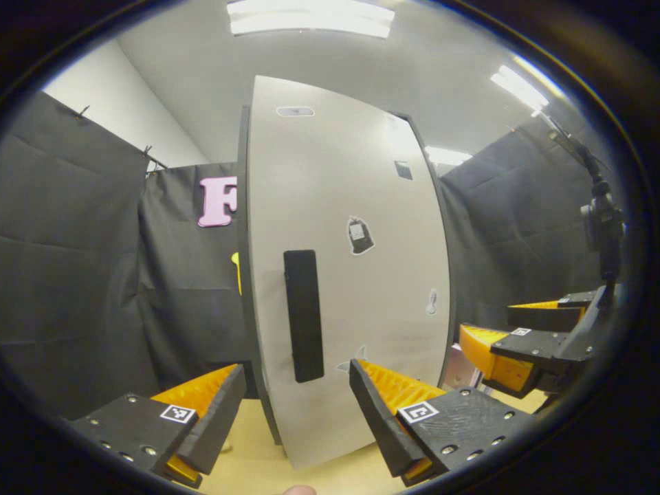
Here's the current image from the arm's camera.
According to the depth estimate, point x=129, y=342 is 57.5 cm from the camera.
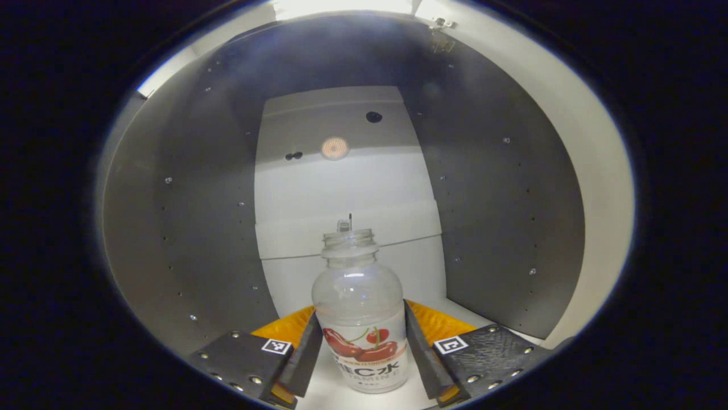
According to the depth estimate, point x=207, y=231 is 16.9 cm from the camera.
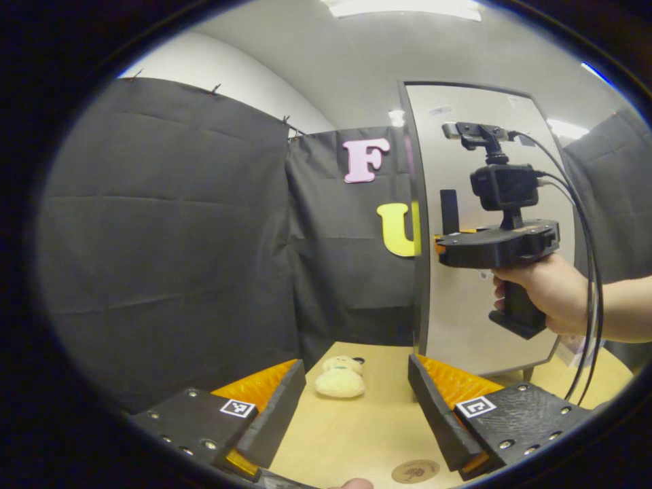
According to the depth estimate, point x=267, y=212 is 112.2 cm from the camera.
